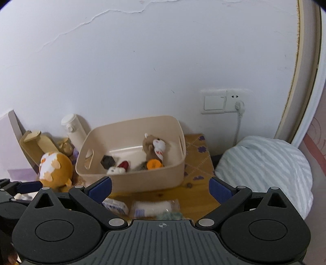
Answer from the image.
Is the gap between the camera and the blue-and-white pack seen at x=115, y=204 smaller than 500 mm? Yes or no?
yes

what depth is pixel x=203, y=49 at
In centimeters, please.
Roughly 33.4 cm.

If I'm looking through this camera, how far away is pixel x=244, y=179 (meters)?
0.366 m or so.

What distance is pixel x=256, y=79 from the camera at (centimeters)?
The camera is 37.5 cm from pixel x=256, y=79.

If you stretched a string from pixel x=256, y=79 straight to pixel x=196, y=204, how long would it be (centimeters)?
That's roughly 41.5 cm.

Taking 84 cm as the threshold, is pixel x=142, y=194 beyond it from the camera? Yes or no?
no

